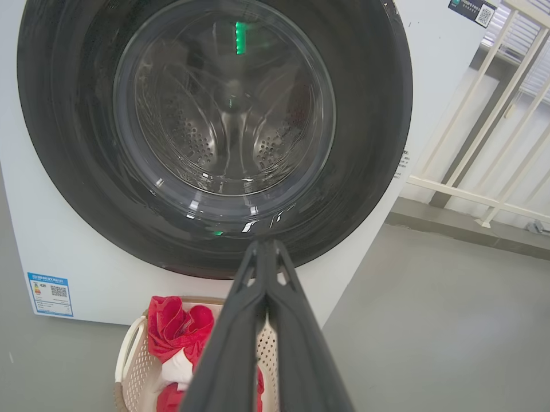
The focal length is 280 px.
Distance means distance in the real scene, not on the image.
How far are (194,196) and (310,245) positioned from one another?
0.679 ft

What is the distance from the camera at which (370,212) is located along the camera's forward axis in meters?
0.440

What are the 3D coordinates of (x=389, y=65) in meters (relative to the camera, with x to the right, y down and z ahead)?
(0.141, -0.173, 0.343)

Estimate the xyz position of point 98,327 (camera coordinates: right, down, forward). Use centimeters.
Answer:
(-34.7, 23.9, 52.7)

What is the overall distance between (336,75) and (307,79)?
39 mm

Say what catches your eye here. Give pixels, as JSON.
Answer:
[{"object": "white railing", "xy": [527, 115]}, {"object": "steel drum", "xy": [223, 109]}]

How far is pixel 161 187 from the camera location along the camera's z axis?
1.446 feet

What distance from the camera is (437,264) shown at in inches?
49.54

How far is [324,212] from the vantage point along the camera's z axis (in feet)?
1.501

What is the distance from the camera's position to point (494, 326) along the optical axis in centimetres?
98.9

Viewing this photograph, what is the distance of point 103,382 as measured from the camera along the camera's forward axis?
448 mm

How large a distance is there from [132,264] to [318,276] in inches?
13.19

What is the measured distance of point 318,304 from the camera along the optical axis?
54.3 centimetres

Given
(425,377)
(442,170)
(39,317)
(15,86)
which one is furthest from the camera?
(442,170)

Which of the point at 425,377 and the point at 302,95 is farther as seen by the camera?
the point at 425,377

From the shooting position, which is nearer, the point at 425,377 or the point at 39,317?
the point at 39,317

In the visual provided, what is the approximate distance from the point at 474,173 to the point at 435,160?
0.887 ft

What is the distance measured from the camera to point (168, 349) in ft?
1.556
